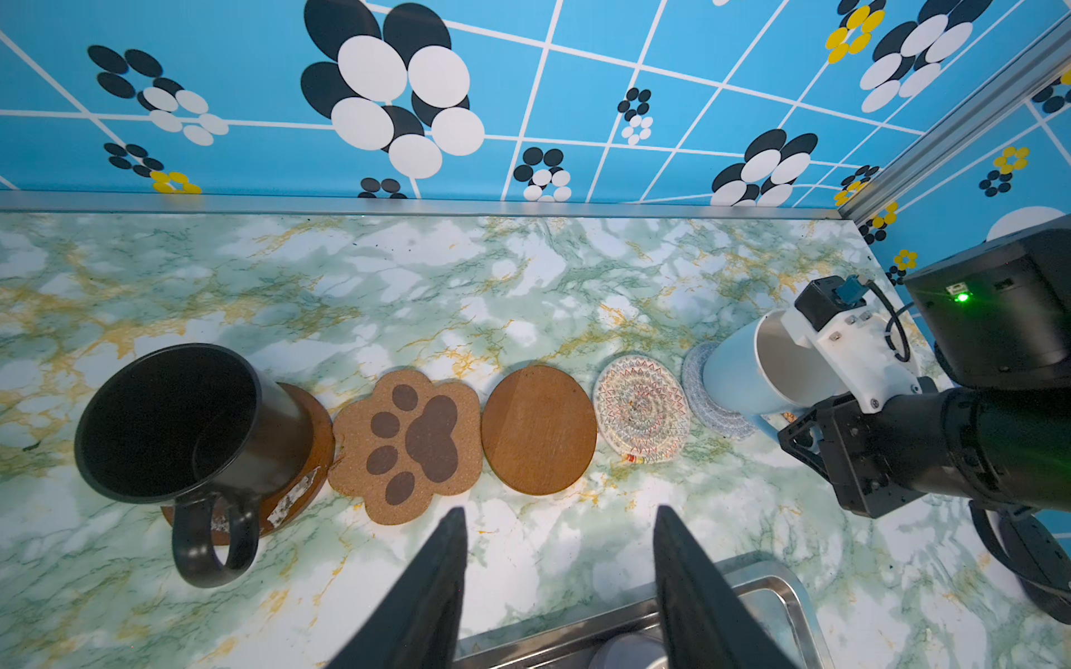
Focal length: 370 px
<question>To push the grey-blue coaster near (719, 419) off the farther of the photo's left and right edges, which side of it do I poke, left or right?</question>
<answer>right</answer>
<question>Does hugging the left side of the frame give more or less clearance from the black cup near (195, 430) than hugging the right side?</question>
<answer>less</answer>
